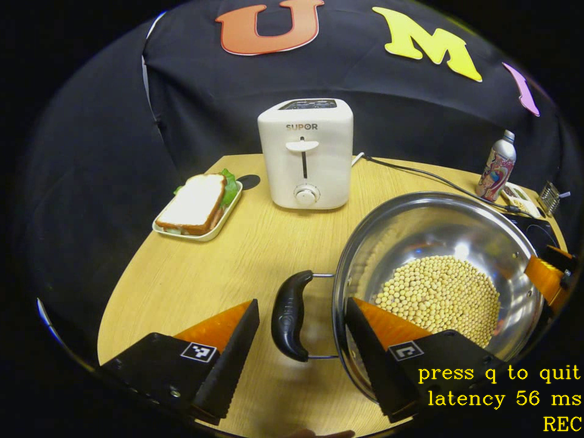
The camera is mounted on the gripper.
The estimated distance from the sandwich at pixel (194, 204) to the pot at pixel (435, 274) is 34.4 cm.
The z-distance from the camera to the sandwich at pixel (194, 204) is 27.0 cm.
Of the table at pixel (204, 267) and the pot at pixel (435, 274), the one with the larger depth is the table.
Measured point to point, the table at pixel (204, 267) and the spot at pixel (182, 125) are 50.7 cm apart.
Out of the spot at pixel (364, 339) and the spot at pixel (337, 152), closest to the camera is the spot at pixel (364, 339).
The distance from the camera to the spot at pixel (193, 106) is 42.6 cm.
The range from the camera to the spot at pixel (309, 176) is 23.9 cm.
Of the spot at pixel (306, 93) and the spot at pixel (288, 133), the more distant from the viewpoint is the spot at pixel (306, 93).
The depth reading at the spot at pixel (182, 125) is 45.8 cm.
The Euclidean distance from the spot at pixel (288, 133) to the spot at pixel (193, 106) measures 45.3 cm.
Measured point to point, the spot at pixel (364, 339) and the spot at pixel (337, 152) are 21.1 cm apart.
